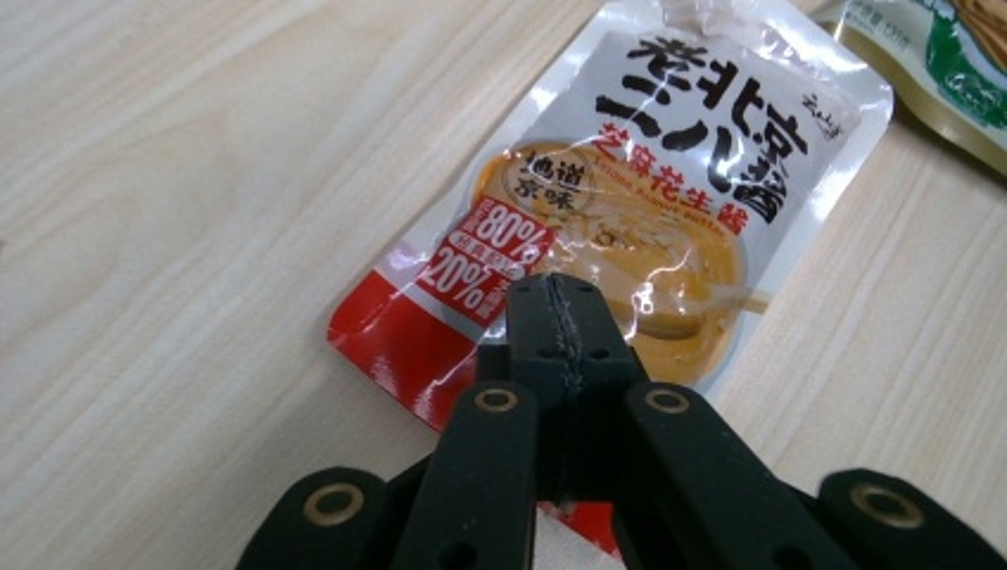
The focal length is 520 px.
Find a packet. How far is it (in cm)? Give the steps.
Location: (656, 179)
Opposite edges: (504, 122), (747, 334)
Size in pixels = sqrt((747 - 504)**2 + (334 - 122)**2) = 322 px
Physical size ~ 9.2 cm
Depth = focal length * physical size / size in pixels = 520 * 9.2 / 322 = 14.9 cm
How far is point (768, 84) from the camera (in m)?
0.151
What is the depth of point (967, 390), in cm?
15.6
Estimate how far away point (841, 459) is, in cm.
14.5
